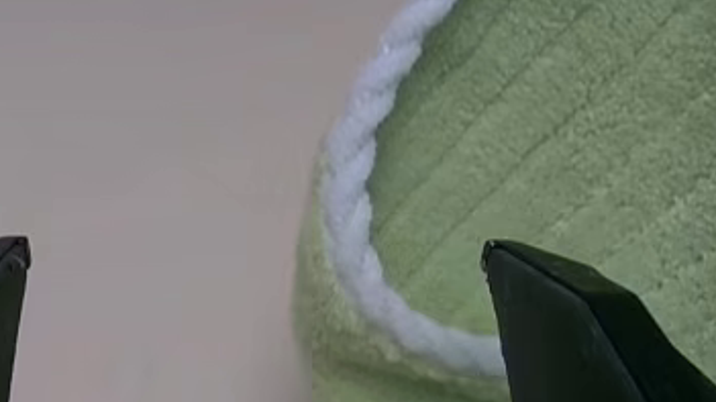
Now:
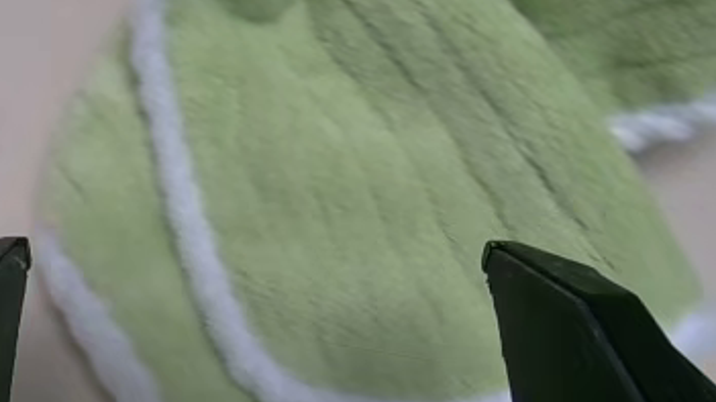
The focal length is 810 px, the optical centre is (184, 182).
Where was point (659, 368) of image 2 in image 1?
on the gripper
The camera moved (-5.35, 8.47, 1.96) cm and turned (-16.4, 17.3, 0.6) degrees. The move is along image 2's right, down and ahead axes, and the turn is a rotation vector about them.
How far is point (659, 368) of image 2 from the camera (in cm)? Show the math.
Match in image 1: it moves with the camera, so can't triangulate
Depth ≈ 8.2 cm
